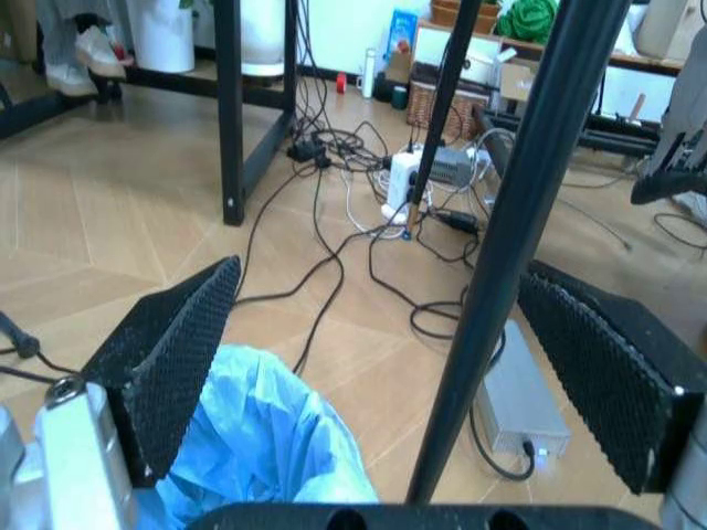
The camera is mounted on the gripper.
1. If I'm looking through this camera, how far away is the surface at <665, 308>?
42 inches
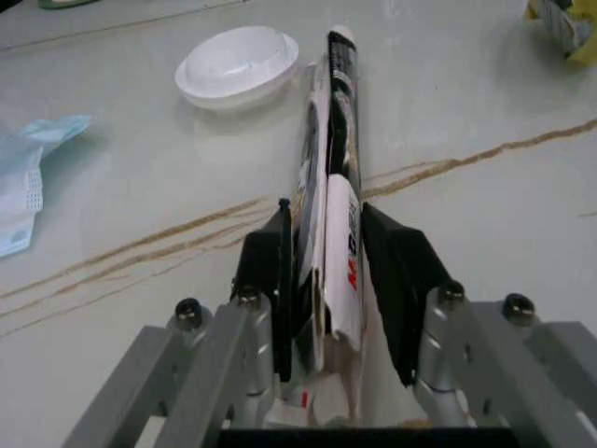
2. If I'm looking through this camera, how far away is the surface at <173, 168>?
7 inches
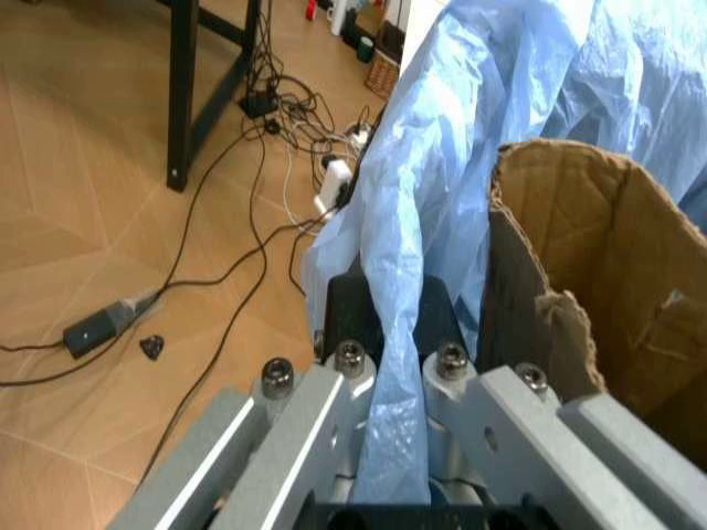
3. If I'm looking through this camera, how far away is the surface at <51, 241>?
37 inches
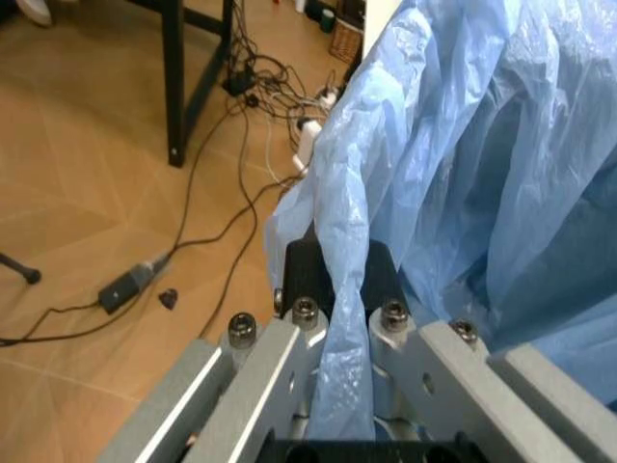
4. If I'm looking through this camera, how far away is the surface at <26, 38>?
53 inches
